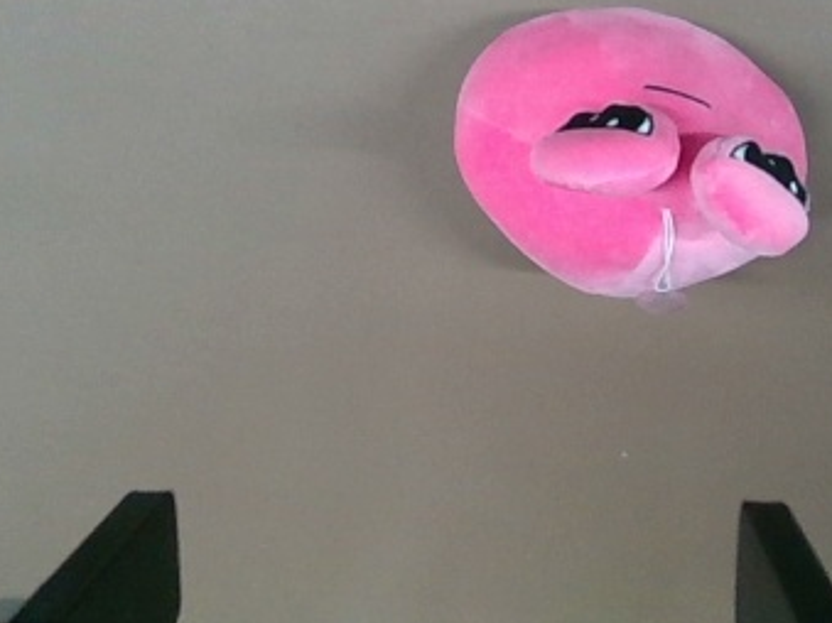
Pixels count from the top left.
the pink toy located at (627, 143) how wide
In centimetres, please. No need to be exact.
19 centimeters
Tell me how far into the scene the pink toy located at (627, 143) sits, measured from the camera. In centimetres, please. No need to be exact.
40 centimeters
